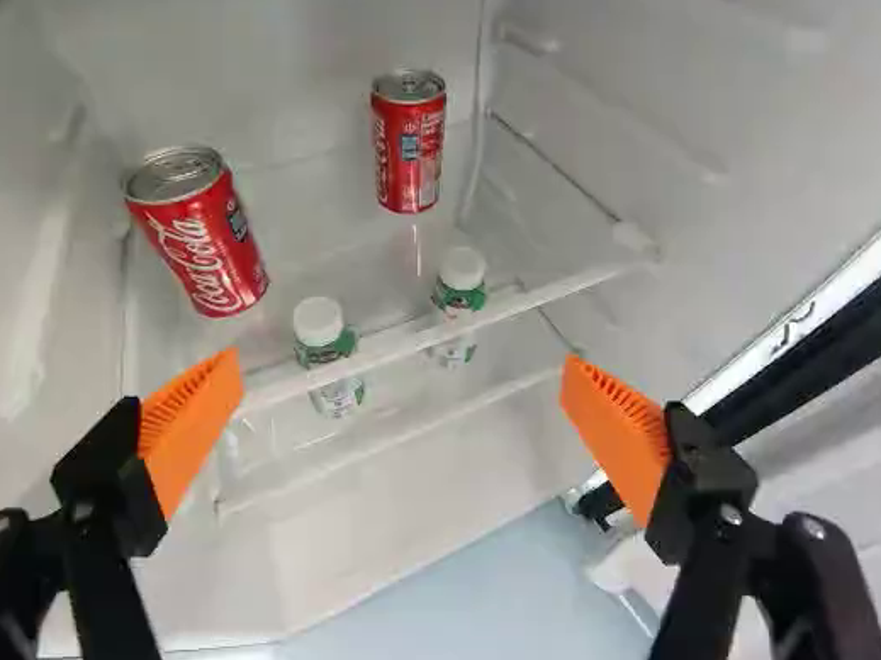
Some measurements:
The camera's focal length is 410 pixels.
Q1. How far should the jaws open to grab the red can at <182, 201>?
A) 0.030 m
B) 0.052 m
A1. B

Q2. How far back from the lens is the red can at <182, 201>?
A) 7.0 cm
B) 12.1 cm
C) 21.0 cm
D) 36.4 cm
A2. C

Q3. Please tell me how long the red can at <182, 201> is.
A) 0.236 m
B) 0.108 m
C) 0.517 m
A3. B

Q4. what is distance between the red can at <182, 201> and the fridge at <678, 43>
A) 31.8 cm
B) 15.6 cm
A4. A

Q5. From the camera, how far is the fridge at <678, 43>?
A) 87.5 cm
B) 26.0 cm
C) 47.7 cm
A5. B

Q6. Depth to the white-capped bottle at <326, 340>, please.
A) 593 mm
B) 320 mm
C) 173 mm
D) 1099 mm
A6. B

